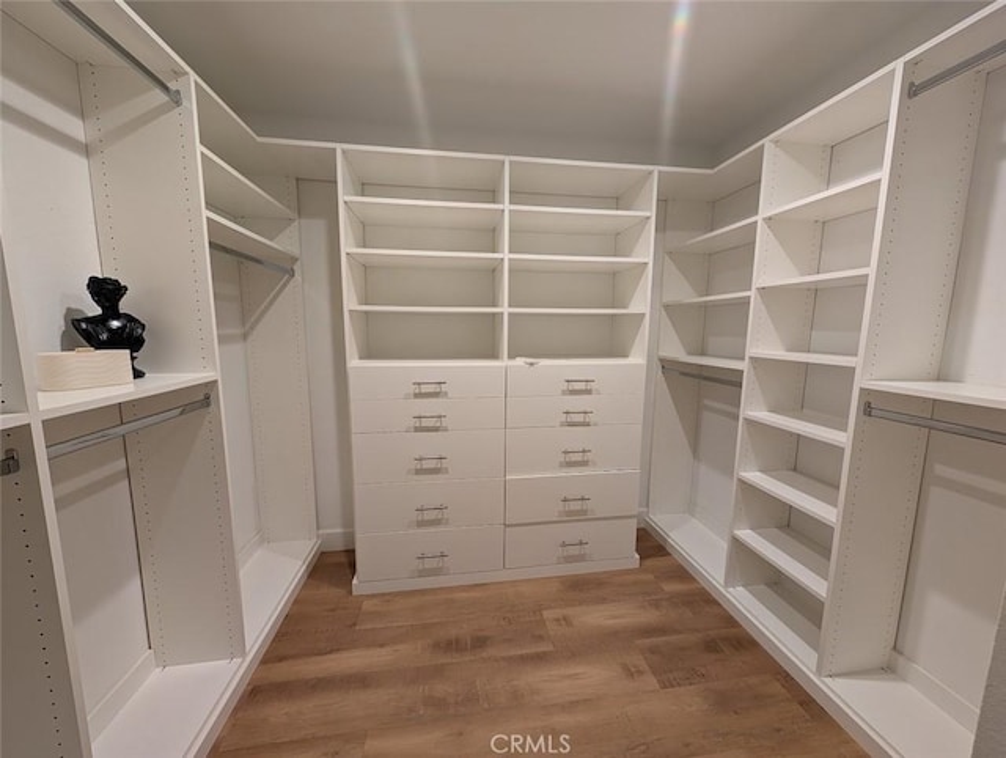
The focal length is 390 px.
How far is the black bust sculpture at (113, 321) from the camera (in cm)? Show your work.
Opposite edges: (90, 276), (143, 377)
Actual size ≈ 32.5 cm
Apparent size = √((143 - 90)² + (377 - 276)²) = 114 px
Distance from the camera = focal length × actual size / apparent size = 390 × 32.5 / 114 = 111.2 cm
